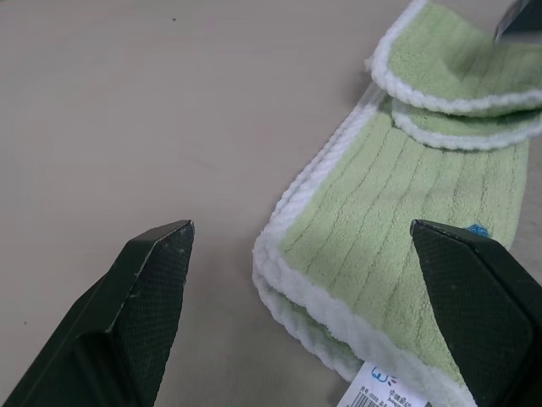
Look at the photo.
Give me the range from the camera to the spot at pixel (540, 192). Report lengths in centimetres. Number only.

19.1

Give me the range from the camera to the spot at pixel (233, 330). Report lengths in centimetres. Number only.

14.3

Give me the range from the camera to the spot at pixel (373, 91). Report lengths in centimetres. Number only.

25.3

